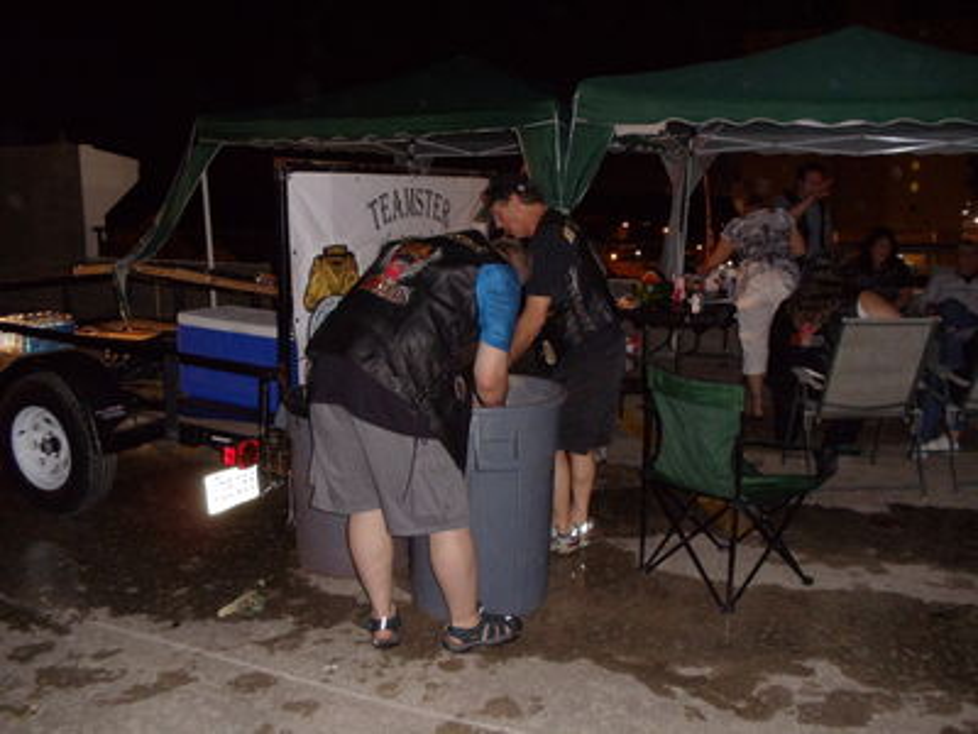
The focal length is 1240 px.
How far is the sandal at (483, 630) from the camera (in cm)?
445.2
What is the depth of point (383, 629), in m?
4.433
